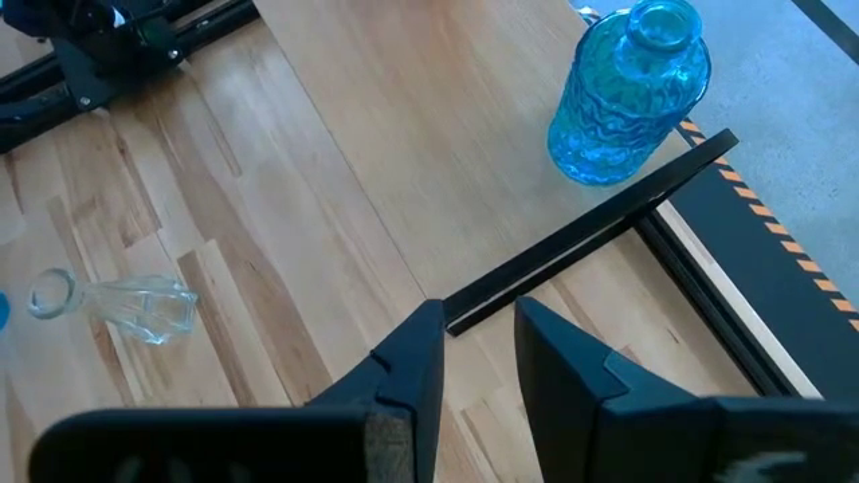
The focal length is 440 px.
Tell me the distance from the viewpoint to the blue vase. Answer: 19.1 centimetres.
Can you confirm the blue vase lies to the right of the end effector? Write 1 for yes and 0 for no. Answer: 1
